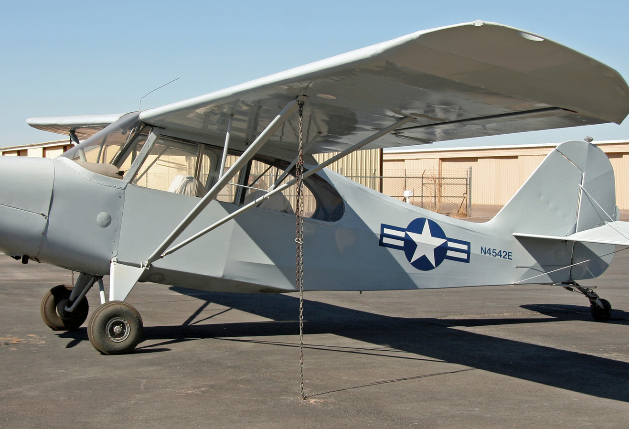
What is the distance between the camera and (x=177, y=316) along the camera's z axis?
9.26 m

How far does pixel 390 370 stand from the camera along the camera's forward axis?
6481 millimetres

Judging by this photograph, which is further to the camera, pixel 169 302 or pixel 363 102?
pixel 169 302

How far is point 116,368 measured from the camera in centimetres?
608

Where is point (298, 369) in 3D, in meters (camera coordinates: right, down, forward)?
(-0.17, 1.55, 6.36)

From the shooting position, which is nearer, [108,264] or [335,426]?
[335,426]

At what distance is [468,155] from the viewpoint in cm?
6675

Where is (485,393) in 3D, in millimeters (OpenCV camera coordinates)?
(1502, 1580, 5685)

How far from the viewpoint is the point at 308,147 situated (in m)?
7.49

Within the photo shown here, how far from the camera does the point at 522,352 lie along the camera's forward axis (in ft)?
24.6

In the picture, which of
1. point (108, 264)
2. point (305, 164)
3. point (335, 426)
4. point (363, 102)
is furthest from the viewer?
point (305, 164)

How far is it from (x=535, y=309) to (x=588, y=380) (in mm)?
4657

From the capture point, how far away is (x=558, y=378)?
634 centimetres

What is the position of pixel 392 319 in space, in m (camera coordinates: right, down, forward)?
(1.18, 1.59, 9.68)

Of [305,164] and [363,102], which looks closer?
[363,102]

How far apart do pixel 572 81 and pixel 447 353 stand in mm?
3849

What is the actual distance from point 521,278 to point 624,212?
44.4 meters

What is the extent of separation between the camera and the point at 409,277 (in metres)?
8.59

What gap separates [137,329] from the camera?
6669mm

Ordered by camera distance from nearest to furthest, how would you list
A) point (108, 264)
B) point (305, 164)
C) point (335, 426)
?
point (335, 426), point (108, 264), point (305, 164)

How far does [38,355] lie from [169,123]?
2851 mm

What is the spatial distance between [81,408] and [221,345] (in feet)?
8.79

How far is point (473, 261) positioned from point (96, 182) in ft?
17.1
